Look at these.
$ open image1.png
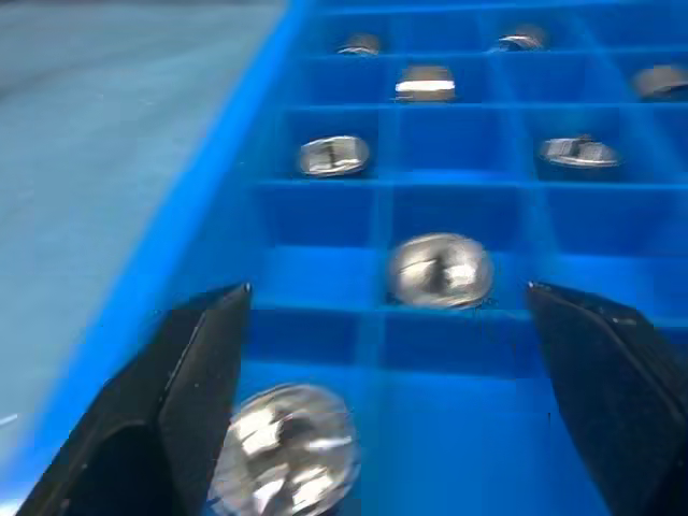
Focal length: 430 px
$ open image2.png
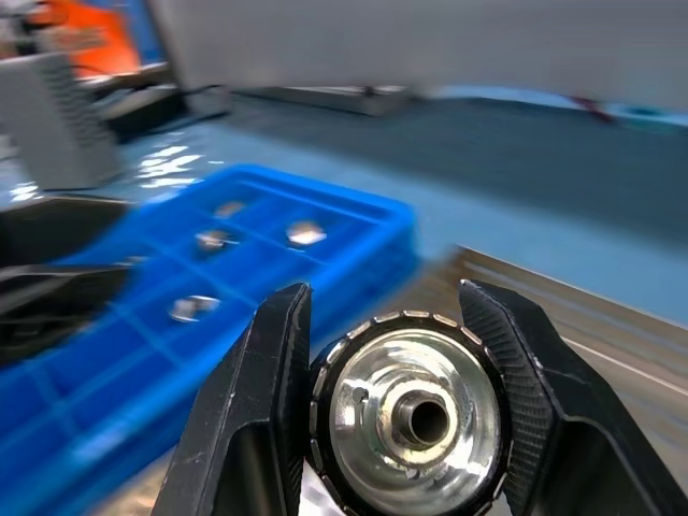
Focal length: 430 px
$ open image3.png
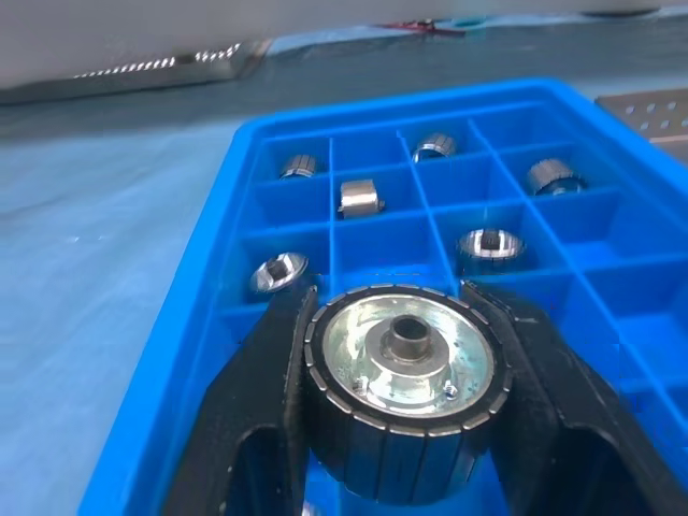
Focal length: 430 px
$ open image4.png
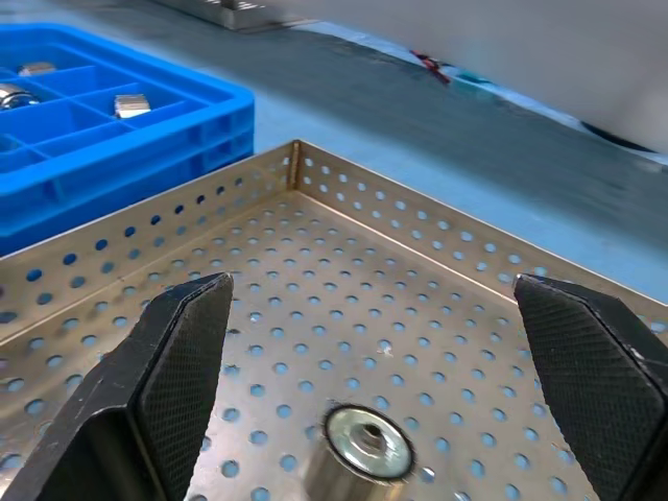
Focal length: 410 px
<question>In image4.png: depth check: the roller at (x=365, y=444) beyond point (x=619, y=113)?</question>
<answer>No</answer>
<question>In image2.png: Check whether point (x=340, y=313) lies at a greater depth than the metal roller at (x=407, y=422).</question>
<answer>Yes</answer>
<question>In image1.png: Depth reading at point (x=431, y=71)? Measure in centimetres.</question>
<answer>Approximately 21.5 cm.</answer>
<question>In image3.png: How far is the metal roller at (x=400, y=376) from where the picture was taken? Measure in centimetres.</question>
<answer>6.7 cm, roughly.</answer>
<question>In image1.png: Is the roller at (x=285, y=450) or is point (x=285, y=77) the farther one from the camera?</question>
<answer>Looks like point (x=285, y=77).</answer>
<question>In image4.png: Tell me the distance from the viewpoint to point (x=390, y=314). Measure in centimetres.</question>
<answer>The depth is 22.1 cm.</answer>
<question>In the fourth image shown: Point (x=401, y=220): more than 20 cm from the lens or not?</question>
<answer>Yes</answer>
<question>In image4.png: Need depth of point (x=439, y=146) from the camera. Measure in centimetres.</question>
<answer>That's 41.1 cm.</answer>
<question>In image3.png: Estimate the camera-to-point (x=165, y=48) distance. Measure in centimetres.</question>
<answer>Roughly 64.1 cm from the viewpoint.</answer>
